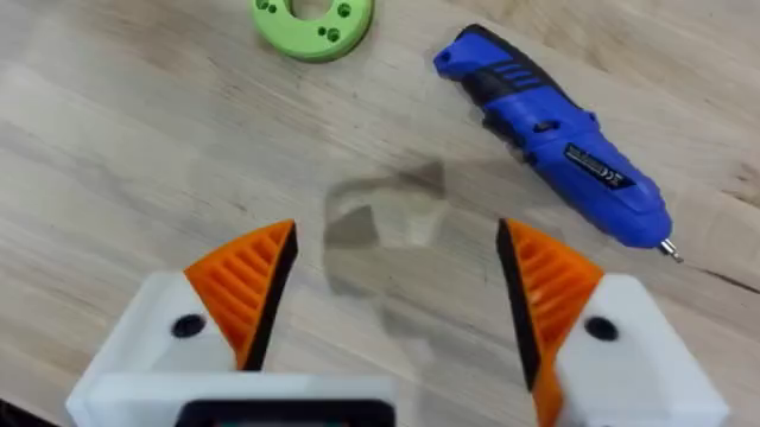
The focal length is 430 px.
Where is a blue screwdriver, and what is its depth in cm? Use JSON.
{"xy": [534, 116], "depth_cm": 27.7}
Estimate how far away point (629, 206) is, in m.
0.26
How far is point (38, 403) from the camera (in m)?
0.37
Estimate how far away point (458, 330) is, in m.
0.35
